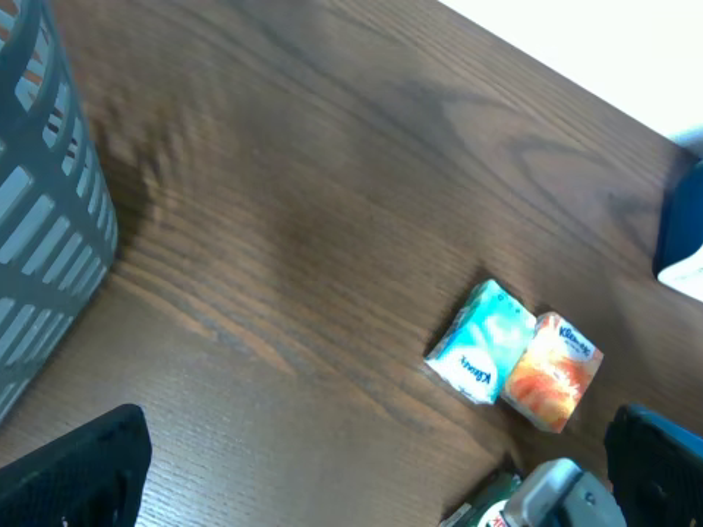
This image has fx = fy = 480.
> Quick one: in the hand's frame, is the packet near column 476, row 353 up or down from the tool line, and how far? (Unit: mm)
The gripper should go 127 mm down.
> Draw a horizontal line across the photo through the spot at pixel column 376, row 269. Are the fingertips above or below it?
In the photo, the fingertips are below the spot at pixel column 376, row 269.
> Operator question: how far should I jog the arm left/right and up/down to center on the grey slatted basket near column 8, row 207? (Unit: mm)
You'd go 143 mm left and 11 mm up.
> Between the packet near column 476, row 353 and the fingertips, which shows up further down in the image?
The fingertips are further down in the image.
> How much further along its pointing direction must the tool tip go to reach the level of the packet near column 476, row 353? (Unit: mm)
198 mm in the pointing direction.
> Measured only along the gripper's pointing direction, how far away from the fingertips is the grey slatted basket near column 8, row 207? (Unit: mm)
Estimated 104 mm.
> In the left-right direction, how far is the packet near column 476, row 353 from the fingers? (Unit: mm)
That's 71 mm right.
